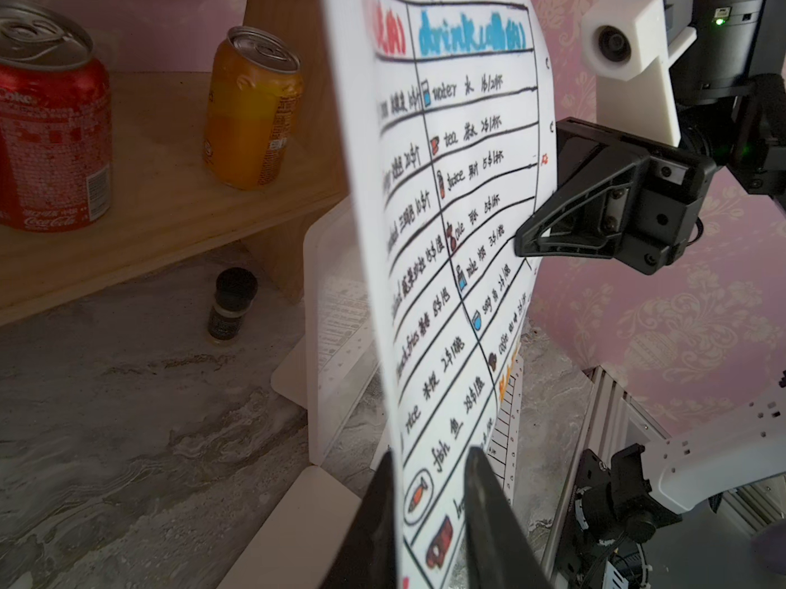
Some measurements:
how far forward along the approach axis is the orange can near (249,109) relative to the finger tips
24.1cm.
is the small dark bottle near (229,306) on the gripper's right side
Reply YES or NO.
NO.
Please give the three-axis offset from the jaws to the red can near (24,114).
Left by 20.2cm; up by 6.2cm; forward by 13.1cm.
What lateral correction lines the TCP up with the orange can near (249,109)?
Left by 14.1cm.
